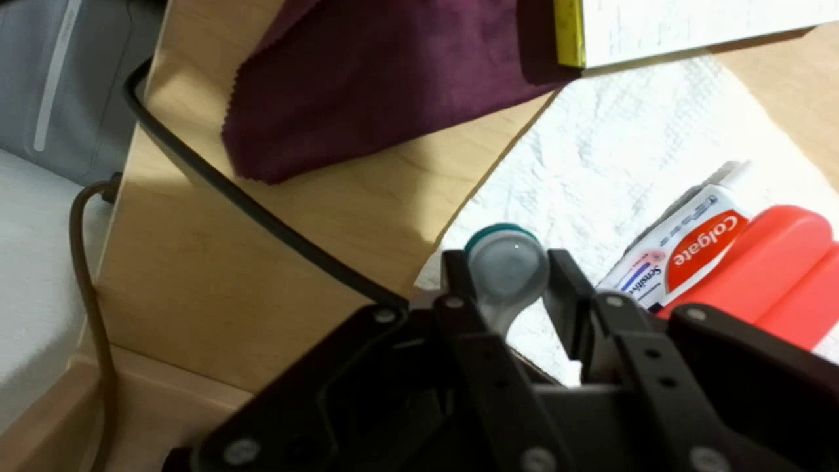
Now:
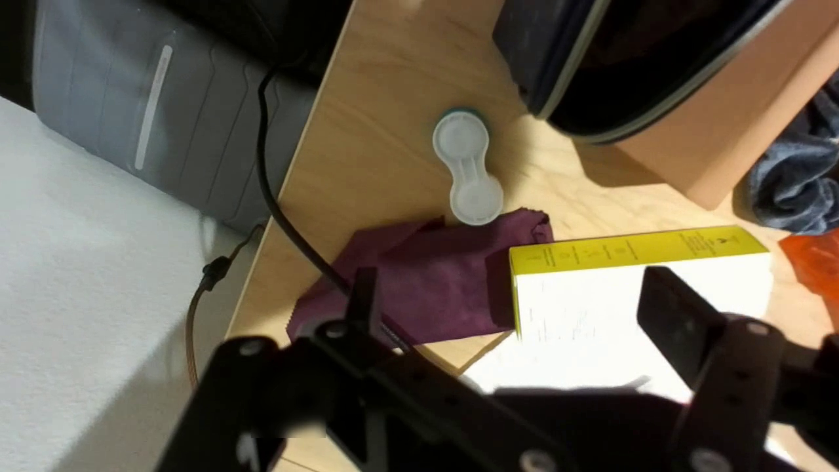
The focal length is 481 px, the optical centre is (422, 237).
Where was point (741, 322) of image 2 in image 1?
on the gripper
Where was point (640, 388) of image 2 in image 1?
[726, 180]
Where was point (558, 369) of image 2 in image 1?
[616, 164]
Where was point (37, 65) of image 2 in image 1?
out of view
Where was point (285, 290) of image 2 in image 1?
[216, 59]
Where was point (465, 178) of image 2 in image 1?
out of view
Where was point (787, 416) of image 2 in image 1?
on the gripper
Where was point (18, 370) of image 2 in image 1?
out of view
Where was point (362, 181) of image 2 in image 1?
out of view
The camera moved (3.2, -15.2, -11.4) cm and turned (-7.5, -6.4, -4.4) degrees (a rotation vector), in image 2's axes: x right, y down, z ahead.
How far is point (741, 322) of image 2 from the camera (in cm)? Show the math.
In image 1: it moves with the camera, so can't triangulate
Depth by eye: about 11.9 cm
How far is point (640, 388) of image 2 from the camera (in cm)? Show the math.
In image 1: (726, 180)
Lens distortion: small
Corrected for the turn = (726, 180) rotated by (7.5, 6.4, 4.4) degrees = (822, 136)
Disparity in y = 136 - 388 = -252 px
Pixels from centre = 136 - 237 = -101 px
Depth = (focal length * move down - pixels from centre * move ahead) / disparity = (481 * (-15.2) - (-101) * (-11.4)) / (-252) = (-7311.2 - 1151.4) / (-252) = -8462.6 / (-252) = 33.6 cm
